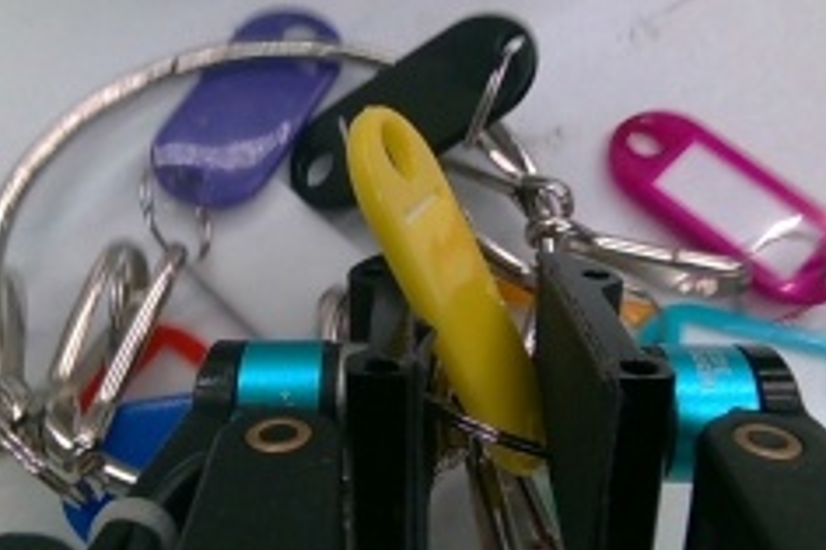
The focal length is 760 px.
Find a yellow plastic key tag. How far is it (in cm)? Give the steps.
Pixel: (502, 380)
Edge pixels: (406, 299), (484, 260)
Apparent size = sqrt((484 - 406)^2 + (299 - 260)^2) = 87 px
Physical size: about 1.1 cm
Depth = focal length * physical size / apparent size = 760 * 1.1 / 87 = 9.6 cm
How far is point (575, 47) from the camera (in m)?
0.150
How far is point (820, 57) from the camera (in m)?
0.153
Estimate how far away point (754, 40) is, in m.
0.153
